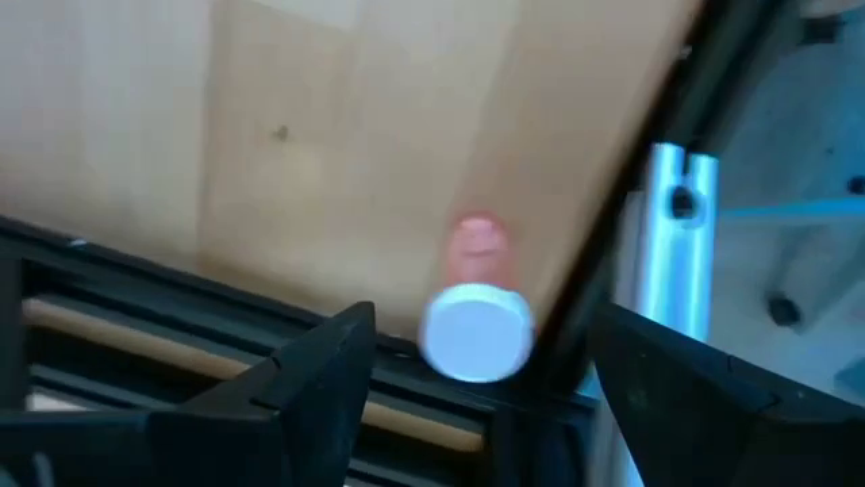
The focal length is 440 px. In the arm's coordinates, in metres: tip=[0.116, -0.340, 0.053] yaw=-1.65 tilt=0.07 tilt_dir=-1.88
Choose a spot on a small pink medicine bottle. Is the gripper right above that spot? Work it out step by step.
Small pink medicine bottle: at (476, 340)
Where the gripper would land: (476, 324)
Error right in the image ≈ -0.001 m
Error up in the image ≈ -0.004 m
Image right, in the arm's axes = (cos(yaw), sin(yaw)) = (cos(-1.65), sin(-1.65)) = (-0.079, -0.997)
Image up, in the arm's axes = (-sin(yaw), cos(yaw)) = (0.997, -0.079)
Move = error right * image right + error up * image up = -0.001 * (-0.079, -0.997) + (-0.004) * (0.997, -0.079) = (-0.004, 0.001) m
Target = tip + move = (0.116, -0.340) + (-0.004, 0.001) = (0.112, -0.339) m
Length of the move = sqrt((-0.004)^2 + 0.001^2) = 0.004 m
Lined up (within 0.02 m)? 0.004 < 0.02, so yes
